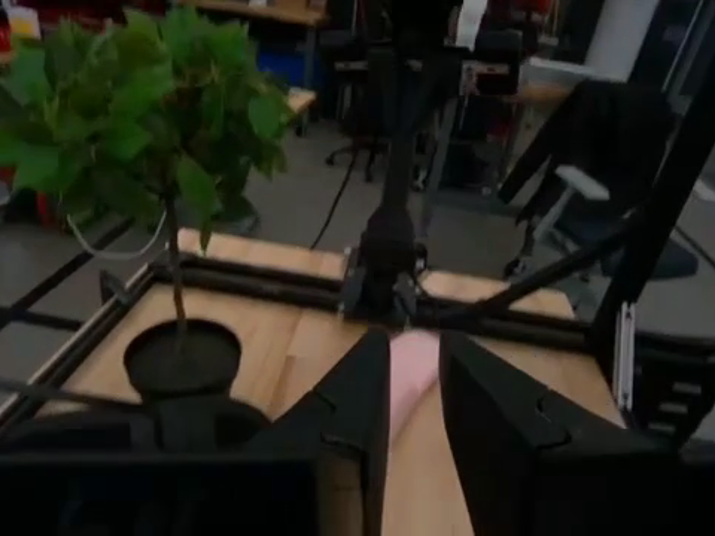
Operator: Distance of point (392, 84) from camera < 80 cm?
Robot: Yep.
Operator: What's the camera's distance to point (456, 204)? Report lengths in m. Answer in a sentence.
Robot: The distance from the camera to point (456, 204) is 3.187 m.
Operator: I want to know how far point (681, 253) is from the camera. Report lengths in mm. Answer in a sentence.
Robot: The range from the camera to point (681, 253) is 2100 mm.
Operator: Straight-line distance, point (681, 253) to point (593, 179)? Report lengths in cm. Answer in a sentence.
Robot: Between point (681, 253) and point (593, 179), the distance is 50.7 cm.
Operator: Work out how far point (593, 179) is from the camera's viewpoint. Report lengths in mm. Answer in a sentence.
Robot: The range from the camera to point (593, 179) is 2218 mm.
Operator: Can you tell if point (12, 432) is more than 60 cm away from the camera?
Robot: Nope.
